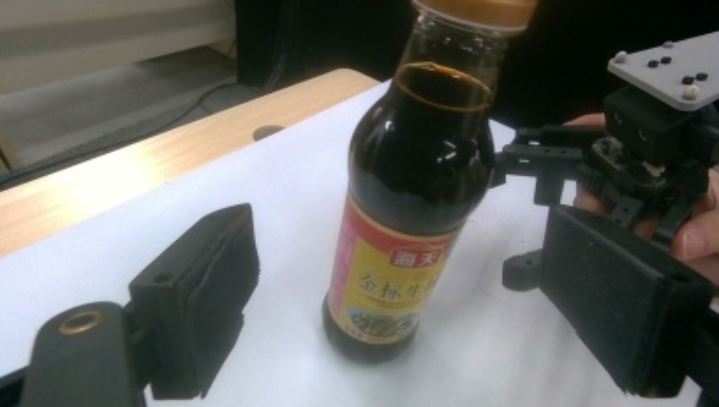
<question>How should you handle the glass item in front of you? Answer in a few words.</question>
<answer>Grip its body gently and keep it upright.</answer>
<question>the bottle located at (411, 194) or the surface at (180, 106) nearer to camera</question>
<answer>the bottle located at (411, 194)</answer>
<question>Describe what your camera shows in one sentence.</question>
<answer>A glass bottle of dark liquid with a red and yellow label stands on a white surface between two black gripper fingers, with a hand and another black mechanical device on the right.</answer>
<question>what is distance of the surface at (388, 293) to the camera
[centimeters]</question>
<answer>~19.7 centimeters</answer>
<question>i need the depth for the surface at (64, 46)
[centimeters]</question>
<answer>~118.9 centimeters</answer>
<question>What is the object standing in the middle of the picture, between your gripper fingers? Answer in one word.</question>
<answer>Bottle</answer>
